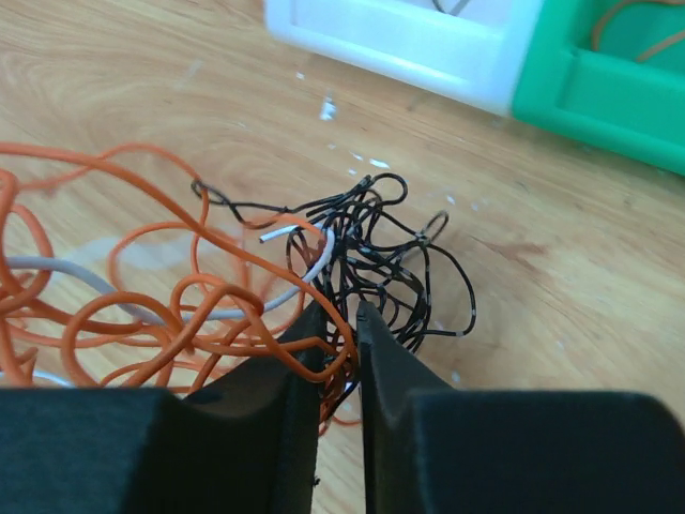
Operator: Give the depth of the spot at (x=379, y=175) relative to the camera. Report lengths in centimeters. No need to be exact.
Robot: 21
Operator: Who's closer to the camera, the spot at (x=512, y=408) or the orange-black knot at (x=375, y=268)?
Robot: spot at (x=512, y=408)
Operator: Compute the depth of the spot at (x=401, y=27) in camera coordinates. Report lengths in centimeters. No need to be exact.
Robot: 18
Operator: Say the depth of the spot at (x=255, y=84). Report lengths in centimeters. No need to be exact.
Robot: 25
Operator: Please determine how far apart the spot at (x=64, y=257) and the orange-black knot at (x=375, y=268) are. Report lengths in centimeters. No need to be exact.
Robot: 18
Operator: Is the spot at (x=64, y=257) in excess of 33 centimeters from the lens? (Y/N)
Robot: N
